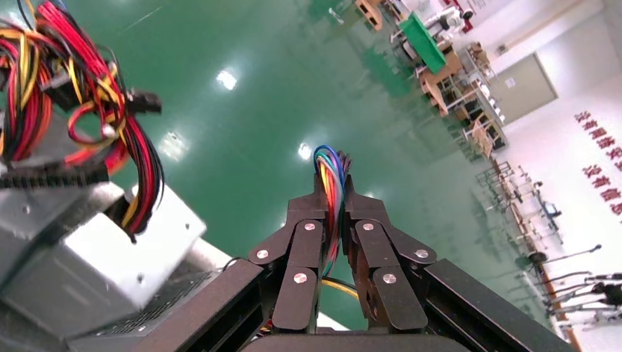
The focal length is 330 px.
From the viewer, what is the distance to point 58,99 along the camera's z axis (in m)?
0.218

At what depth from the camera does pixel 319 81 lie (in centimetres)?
270.9

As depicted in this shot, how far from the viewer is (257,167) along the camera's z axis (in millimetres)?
1761

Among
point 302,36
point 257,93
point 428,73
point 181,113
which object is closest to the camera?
point 181,113

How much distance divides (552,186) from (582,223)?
896 millimetres

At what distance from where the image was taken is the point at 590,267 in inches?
204.59

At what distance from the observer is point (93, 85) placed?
220mm

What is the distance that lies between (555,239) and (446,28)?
13.984ft

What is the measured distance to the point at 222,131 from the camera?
1.681m

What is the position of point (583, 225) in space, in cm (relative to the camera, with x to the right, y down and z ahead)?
(471.8, 85.4, 555.9)

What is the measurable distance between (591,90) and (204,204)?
8.168 meters

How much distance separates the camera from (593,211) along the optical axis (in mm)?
5547

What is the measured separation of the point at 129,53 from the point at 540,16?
7600 mm

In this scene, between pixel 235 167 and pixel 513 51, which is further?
pixel 513 51

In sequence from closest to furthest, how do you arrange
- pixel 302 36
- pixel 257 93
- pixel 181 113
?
1. pixel 181 113
2. pixel 257 93
3. pixel 302 36

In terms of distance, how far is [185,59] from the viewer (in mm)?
1714

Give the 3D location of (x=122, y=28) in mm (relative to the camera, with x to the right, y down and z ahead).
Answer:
(-874, -687, 1509)

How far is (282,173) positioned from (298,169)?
155 millimetres

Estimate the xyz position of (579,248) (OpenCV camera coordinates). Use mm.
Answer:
(4552, 1231, 5448)

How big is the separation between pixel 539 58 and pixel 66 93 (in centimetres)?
834.3

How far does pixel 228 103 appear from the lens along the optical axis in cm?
180.8

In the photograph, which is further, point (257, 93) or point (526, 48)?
point (526, 48)
